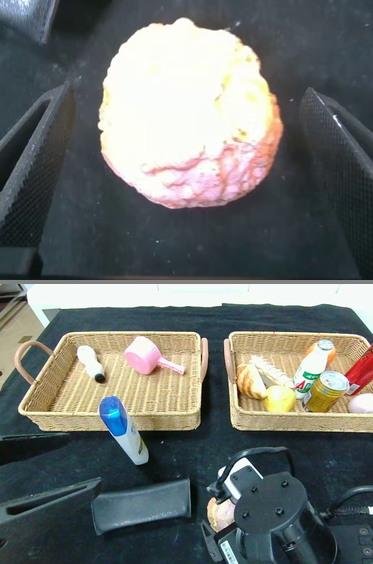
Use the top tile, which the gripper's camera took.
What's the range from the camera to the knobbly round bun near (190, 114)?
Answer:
4.1in
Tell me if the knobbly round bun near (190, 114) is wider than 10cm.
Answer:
Nope
